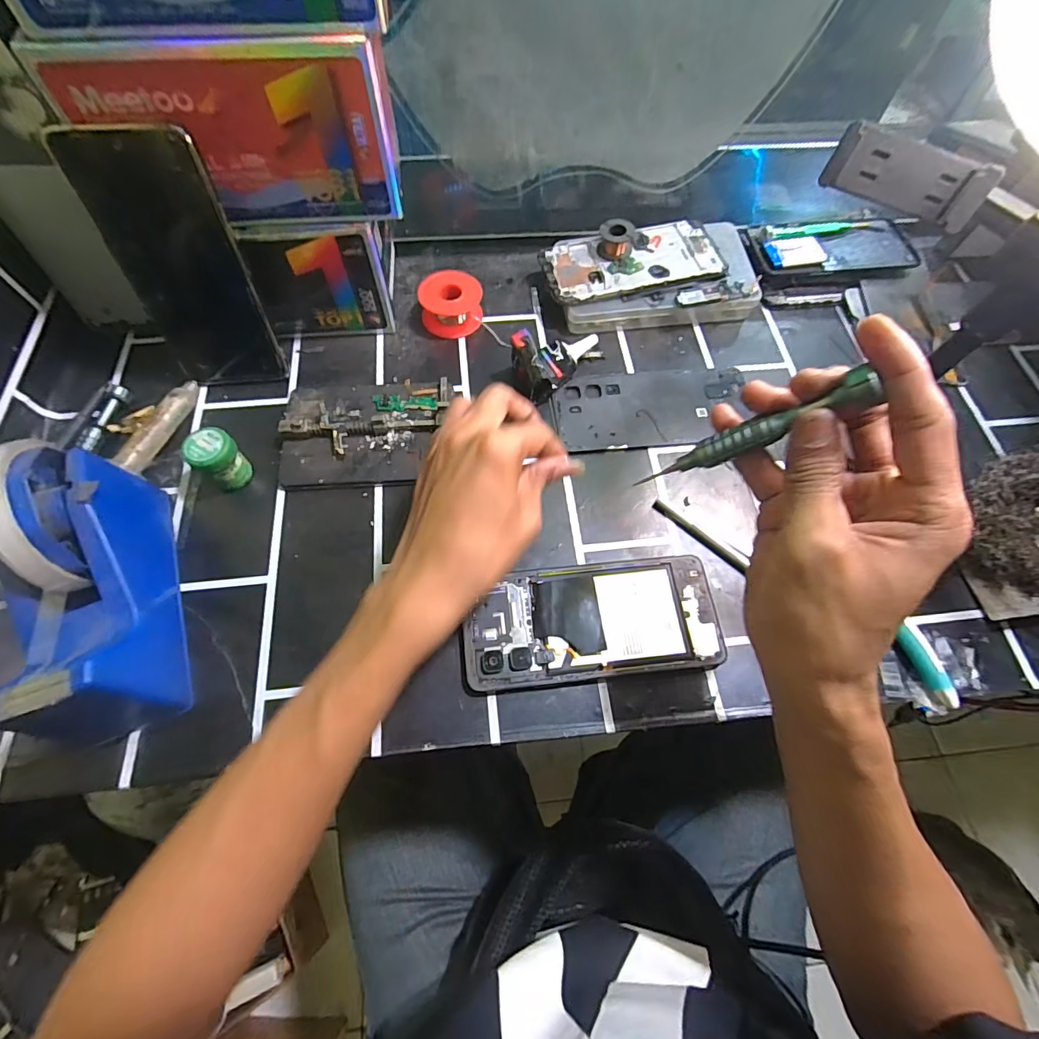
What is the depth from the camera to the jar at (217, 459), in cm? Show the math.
Edge pixels: (192, 432), (246, 486)
Real span across the line of sight ≈ 5.4 cm
Apparent span = √((246 - 192)² + (486 - 432)²) = 76 px
Focal length ≈ 480 px
Distance = focal length · real span / apparent span = 480 · 5.4 / 76 = 34.1 cm
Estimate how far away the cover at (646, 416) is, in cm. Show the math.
Edge pixels: (548, 404), (739, 391)
Real span across the line of sight ≈ 15.5 cm
Apparent span = √((739 - 548)² + (404 - 391)²) = 191 px
Distance = focal length · real span / apparent span = 480 · 15.5 / 191 = 39.0 cm
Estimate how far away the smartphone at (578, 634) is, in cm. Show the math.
Edge pixels: (462, 639), (715, 609)
Real span across the line of sight ≈ 16.8 cm
Apparent span = √((715 - 462)² + (639 - 609)²) = 255 px
Distance = focal length · real span / apparent span = 480 · 16.8 / 255 = 31.6 cm
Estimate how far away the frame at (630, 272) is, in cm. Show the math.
Edge pixels: (545, 276), (714, 245)
Real span across the line of sight ≈ 15.3 cm
Apparent span = √((714 - 545)² + (276 - 245)²) = 172 px
Distance = focal length · real span / apparent span = 480 · 15.3 / 172 = 42.7 cm
